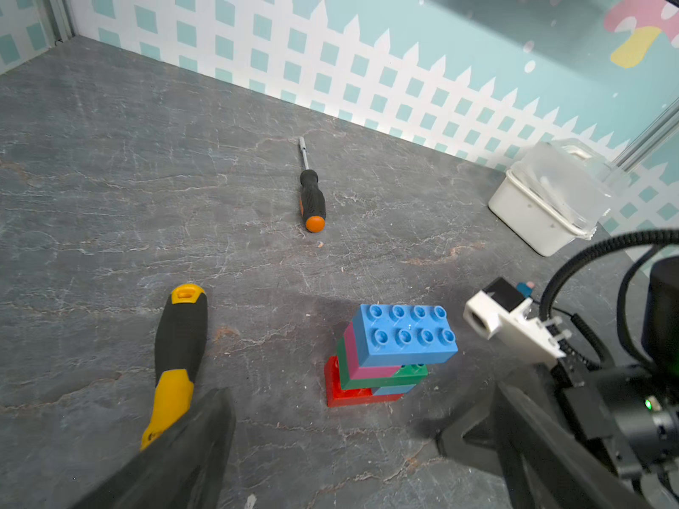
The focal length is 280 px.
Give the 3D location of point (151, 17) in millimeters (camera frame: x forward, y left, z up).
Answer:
(475, 305, 363)

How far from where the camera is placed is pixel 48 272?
23.6cm

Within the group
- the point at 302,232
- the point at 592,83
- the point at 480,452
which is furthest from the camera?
the point at 592,83

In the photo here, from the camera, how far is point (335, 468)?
0.679 feet

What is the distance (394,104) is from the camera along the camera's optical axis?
0.59m

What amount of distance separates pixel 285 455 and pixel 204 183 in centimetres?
28.2

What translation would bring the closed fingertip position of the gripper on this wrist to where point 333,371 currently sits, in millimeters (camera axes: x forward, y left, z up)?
(132, 10, -38)

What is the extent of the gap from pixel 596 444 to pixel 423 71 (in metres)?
0.59

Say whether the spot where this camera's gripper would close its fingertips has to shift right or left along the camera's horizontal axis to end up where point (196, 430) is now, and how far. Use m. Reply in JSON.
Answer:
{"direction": "left", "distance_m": 0.044}

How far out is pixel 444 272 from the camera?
0.37 meters

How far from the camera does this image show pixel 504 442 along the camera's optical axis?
85 mm

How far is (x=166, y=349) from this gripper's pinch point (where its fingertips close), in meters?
0.16

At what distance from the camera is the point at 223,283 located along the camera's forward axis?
0.893 feet

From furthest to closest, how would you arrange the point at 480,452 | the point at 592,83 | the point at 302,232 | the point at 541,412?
the point at 592,83
the point at 302,232
the point at 480,452
the point at 541,412

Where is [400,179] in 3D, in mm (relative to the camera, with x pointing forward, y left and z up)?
(493, -110, 125)

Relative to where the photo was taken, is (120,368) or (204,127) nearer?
(120,368)

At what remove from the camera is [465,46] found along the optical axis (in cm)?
51.6

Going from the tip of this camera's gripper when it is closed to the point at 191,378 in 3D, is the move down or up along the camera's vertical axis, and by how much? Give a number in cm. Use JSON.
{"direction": "down", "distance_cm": 2.9}

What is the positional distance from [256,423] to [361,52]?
567 millimetres

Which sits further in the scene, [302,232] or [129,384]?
[302,232]

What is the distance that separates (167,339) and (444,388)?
0.775ft

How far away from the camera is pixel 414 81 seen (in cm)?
55.5

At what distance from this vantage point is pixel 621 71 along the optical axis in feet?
1.80

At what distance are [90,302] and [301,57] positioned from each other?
0.49 metres

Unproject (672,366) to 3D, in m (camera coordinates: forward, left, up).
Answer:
(0.168, -0.211, -0.066)

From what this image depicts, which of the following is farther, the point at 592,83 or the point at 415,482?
the point at 592,83
